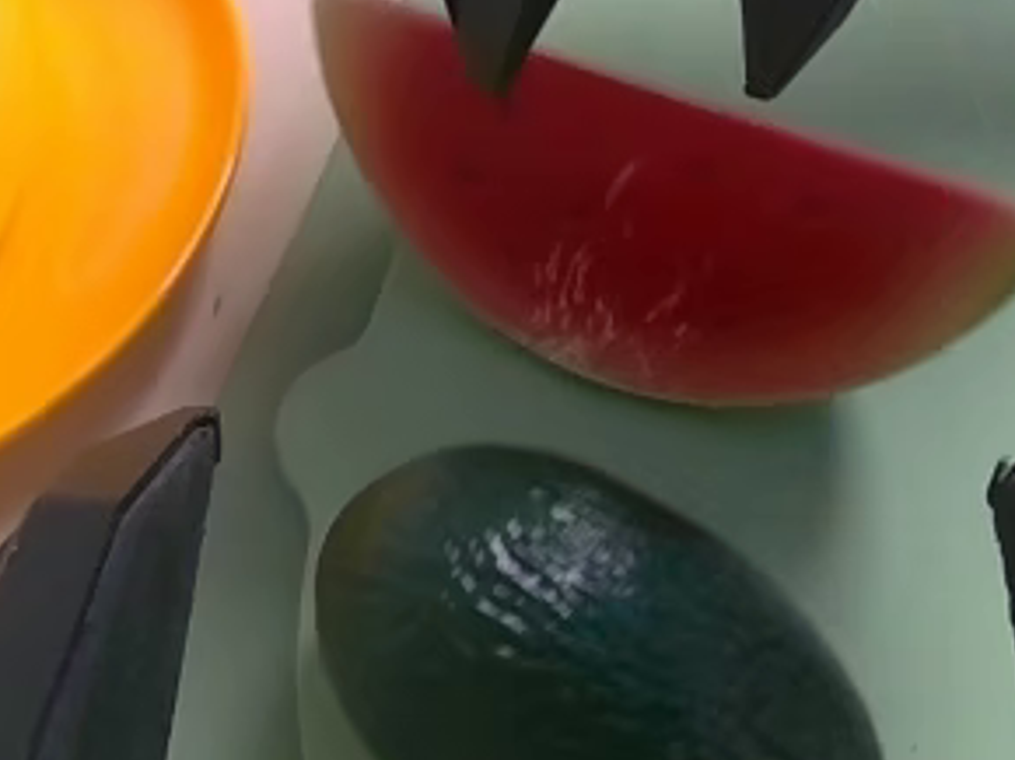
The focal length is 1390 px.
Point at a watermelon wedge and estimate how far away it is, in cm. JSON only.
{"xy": [684, 250], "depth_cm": 21.4}
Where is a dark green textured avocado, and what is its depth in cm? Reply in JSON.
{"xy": [558, 660], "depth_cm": 18.9}
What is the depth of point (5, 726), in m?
0.082
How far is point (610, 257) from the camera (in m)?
0.220
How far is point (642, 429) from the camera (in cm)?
28.0
